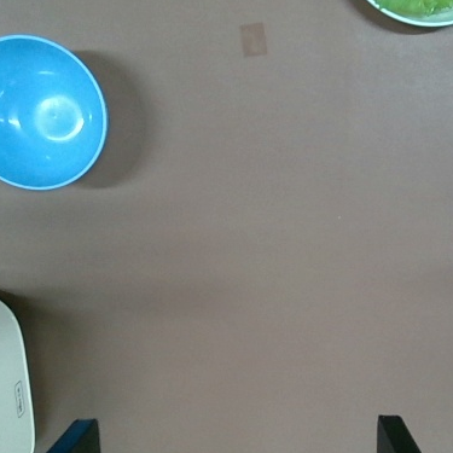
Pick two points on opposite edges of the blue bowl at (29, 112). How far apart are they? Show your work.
Real size ≈ 13.4 cm
Edge pixels: (30, 36), (30, 189)
Size in pixels = 189 − 36 = 153 px
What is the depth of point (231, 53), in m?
0.46
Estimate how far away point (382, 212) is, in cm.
50.9
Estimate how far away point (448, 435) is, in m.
0.58
